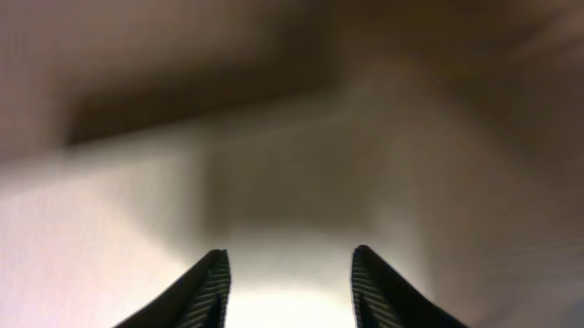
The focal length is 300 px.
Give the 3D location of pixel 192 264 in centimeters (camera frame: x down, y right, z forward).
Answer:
(7.6, -7.2, 22.0)

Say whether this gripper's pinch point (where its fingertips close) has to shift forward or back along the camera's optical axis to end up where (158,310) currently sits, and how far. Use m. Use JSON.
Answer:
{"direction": "back", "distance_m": 0.033}

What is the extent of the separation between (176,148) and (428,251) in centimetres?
20.3

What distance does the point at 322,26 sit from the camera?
0.210 meters

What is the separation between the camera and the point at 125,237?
0.217 meters

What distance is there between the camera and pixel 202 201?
216mm

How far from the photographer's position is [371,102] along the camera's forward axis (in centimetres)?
21.5

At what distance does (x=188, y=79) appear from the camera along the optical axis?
0.210 meters

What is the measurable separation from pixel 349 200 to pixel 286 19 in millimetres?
138

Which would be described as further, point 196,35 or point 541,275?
point 541,275

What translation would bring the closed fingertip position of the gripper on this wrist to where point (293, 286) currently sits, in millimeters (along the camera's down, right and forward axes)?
(59, 3, 128)

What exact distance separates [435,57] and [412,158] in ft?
0.247

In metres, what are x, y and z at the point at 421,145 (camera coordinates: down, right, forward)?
(-0.013, 0.097, 0.218)

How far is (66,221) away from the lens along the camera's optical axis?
0.215m

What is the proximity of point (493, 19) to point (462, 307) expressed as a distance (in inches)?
8.60

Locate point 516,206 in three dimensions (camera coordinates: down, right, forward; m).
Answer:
(0.034, 0.174, 0.224)

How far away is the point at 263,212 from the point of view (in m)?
0.218

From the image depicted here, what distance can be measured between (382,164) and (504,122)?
97 mm

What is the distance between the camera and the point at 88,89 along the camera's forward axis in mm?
208

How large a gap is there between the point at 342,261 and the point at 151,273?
143mm

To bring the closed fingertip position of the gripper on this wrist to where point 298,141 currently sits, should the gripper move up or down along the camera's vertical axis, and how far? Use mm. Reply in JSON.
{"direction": "up", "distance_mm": 50}

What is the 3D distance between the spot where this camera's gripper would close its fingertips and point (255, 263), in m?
0.135

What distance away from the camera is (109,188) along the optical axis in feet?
0.701
